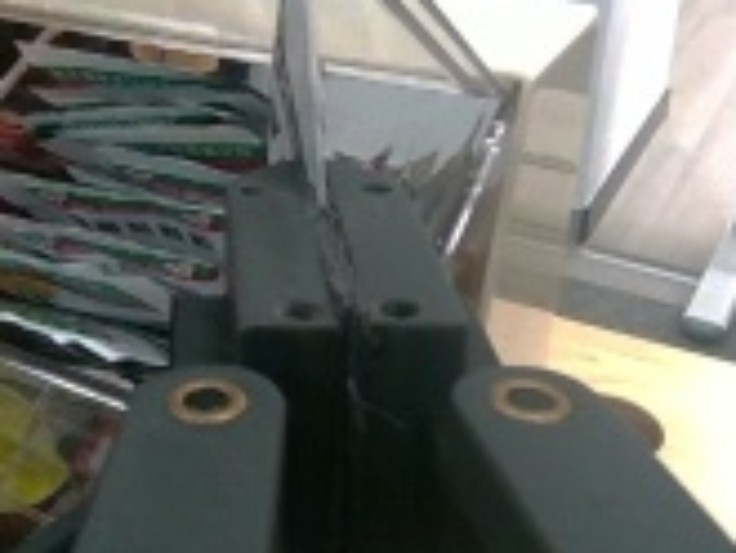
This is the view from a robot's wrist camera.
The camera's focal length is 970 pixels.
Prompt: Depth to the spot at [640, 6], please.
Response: 202.1 centimetres

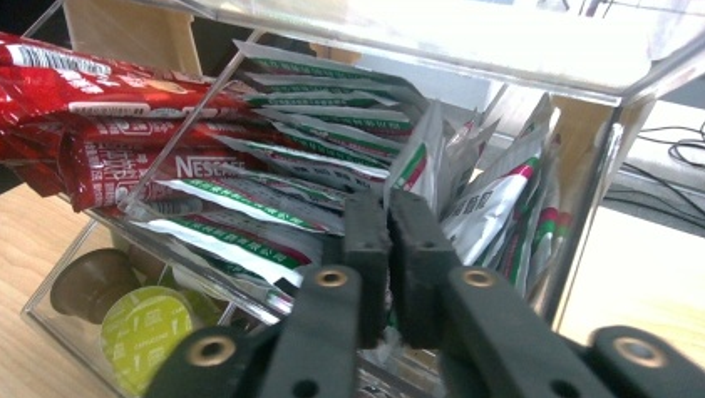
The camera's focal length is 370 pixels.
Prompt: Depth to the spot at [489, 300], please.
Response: 6.4 centimetres

